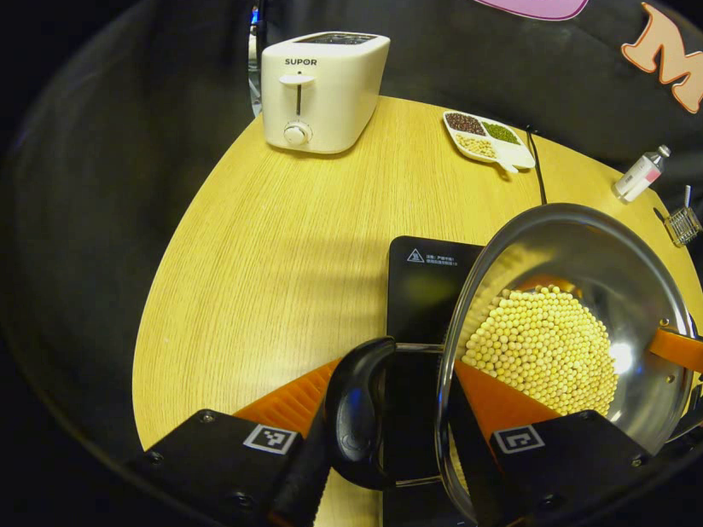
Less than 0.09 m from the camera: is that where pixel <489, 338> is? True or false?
False.

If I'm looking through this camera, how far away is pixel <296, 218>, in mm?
283 mm.

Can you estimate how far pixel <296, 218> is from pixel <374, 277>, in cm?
11.0 cm.

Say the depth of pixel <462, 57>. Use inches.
13.5 in.

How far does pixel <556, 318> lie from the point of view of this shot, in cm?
17.4 cm.

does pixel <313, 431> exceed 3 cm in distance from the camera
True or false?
True.

